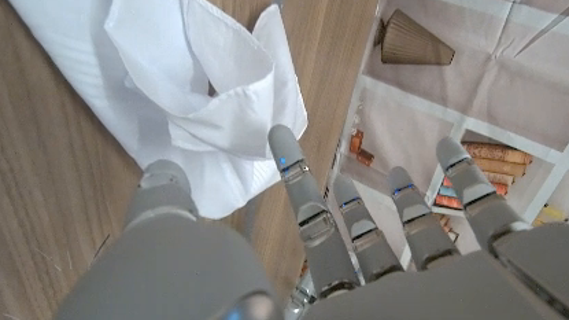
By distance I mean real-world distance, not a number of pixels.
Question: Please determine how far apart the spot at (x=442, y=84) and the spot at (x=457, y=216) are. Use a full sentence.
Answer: Going straight from the spot at (x=442, y=84) to the spot at (x=457, y=216) covers 22.3 cm.

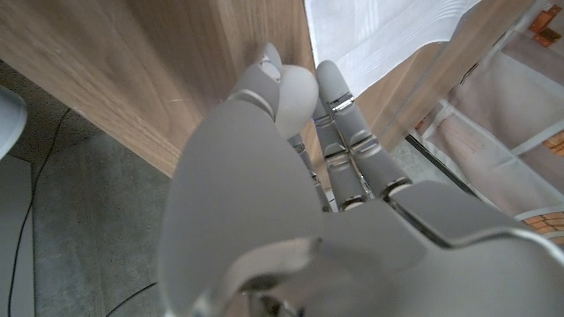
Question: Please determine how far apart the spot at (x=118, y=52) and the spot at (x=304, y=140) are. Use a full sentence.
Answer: Going straight from the spot at (x=118, y=52) to the spot at (x=304, y=140) covers 26.3 cm.

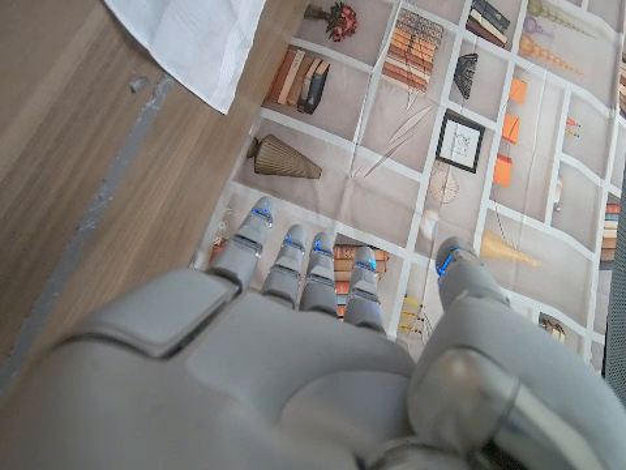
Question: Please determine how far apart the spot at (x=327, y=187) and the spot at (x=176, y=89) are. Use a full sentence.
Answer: Going straight from the spot at (x=327, y=187) to the spot at (x=176, y=89) covers 30.4 cm.

